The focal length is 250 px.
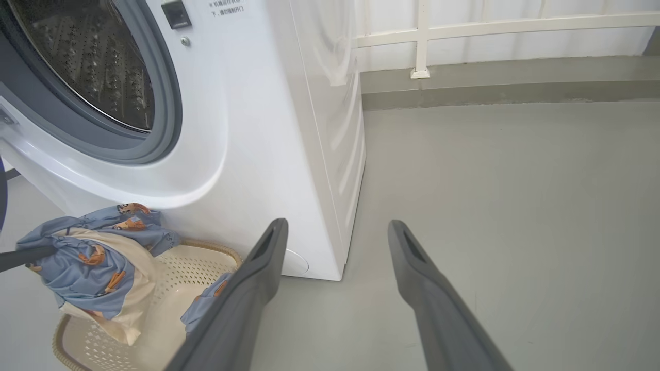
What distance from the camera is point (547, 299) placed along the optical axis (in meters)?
0.394

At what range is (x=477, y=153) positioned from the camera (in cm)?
69.4

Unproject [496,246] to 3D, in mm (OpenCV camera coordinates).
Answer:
(322, 116, 480)

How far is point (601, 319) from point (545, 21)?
892 millimetres

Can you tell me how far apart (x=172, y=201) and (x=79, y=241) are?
12.4cm

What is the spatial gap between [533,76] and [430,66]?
358 mm

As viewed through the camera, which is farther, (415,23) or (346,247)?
(415,23)

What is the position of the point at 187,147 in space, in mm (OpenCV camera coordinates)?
(-184, -50, 332)

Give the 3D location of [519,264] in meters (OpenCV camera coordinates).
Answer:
(0.342, 0.140, 0.446)

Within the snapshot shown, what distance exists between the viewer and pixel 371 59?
101.4 centimetres

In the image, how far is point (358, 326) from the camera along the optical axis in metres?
0.417

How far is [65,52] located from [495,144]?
0.974m

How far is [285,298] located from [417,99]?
2.627 ft

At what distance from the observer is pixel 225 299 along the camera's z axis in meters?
0.066

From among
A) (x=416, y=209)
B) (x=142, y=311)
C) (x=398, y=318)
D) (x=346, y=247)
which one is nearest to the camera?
(x=142, y=311)

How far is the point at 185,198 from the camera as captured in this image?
15.47 inches

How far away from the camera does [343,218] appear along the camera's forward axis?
456mm

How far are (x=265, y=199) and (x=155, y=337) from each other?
0.348 meters

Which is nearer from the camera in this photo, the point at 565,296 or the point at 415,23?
the point at 565,296

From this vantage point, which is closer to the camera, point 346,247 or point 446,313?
point 446,313

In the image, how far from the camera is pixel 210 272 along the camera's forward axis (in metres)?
0.493

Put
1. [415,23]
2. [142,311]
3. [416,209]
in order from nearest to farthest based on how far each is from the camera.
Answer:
[142,311]
[416,209]
[415,23]

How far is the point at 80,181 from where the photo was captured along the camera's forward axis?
16.54 inches
